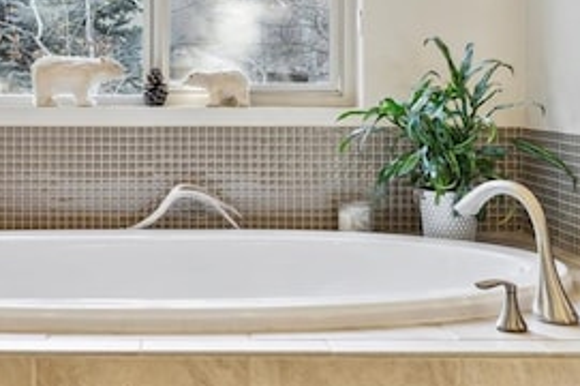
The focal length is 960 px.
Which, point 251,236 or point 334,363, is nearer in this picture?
point 334,363

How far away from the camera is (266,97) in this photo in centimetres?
278

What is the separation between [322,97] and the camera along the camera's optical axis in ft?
9.22

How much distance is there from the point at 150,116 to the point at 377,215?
0.68m

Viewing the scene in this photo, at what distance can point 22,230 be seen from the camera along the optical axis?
2497mm

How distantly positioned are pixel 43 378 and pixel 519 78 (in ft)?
5.87

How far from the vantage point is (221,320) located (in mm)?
1555

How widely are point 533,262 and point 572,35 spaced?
26.1 inches

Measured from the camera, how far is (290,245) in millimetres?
2429

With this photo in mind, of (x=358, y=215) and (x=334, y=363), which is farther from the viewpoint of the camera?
(x=358, y=215)

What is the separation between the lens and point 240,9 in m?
2.77

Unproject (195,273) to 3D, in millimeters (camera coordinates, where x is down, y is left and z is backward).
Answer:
(200, 237, -2420)

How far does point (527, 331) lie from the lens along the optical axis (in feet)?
5.34

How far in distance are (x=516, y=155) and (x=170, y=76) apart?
99 centimetres

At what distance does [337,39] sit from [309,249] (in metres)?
0.70

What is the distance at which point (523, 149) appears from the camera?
254 cm

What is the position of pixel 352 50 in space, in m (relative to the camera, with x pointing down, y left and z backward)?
(-0.41, -0.18, -2.79)

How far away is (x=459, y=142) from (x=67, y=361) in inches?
54.3

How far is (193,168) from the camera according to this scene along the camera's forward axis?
2639 millimetres

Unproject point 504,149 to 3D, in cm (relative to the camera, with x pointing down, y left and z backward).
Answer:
(-12, -54, -255)
